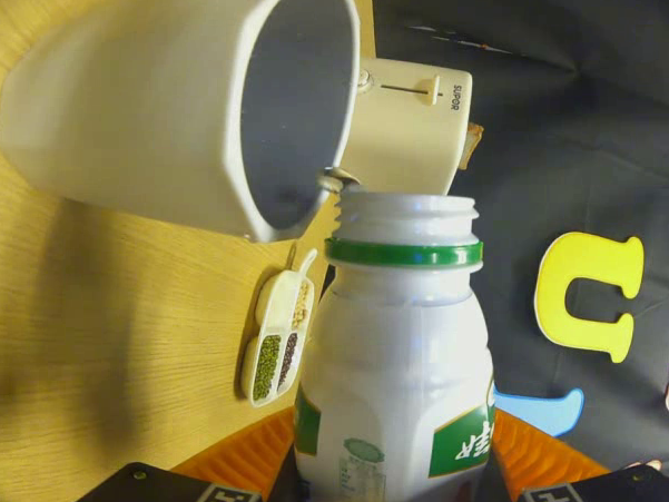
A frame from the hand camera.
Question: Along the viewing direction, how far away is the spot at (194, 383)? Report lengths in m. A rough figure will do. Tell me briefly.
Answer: Roughly 0.31 meters from the viewpoint.

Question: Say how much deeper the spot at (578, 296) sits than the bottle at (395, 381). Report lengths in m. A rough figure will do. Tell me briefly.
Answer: About 0.57 meters.

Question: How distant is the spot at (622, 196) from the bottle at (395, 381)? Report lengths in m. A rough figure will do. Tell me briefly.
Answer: 0.91 meters

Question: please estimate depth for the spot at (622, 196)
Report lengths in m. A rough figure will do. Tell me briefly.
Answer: I'd say 0.67 meters.

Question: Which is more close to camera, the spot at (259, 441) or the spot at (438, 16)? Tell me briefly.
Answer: I'd say the spot at (259, 441).

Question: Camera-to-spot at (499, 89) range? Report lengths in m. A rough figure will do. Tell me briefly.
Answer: I'd estimate 0.76 meters.

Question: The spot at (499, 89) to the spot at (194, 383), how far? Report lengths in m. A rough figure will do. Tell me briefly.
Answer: roughly 0.92 meters

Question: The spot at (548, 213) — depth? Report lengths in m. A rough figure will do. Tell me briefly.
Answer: I'd estimate 0.69 meters.

